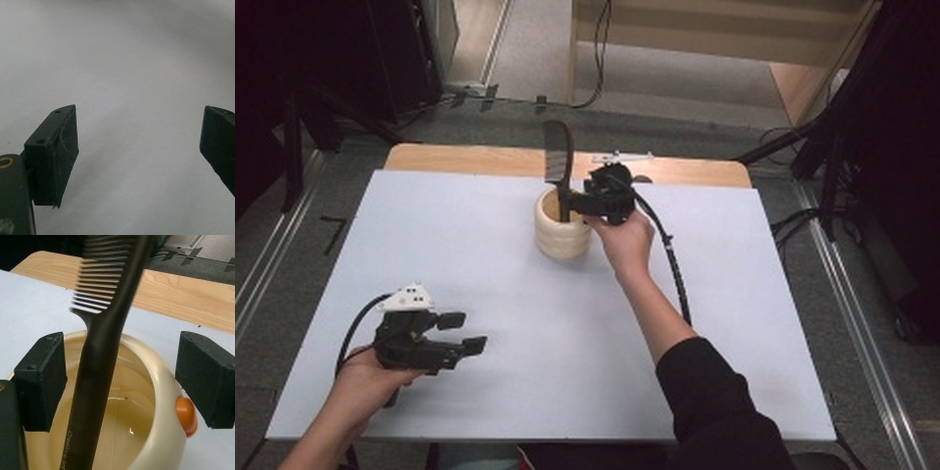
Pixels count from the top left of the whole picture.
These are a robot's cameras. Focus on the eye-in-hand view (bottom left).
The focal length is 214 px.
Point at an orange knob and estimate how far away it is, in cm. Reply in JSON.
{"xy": [185, 415], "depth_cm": 9.4}
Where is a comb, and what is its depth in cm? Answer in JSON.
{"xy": [105, 333], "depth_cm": 8.8}
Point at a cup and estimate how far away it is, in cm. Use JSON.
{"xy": [154, 382], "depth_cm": 10.1}
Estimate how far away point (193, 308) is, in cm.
27.6
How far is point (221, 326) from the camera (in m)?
0.250
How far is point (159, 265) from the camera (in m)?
1.407
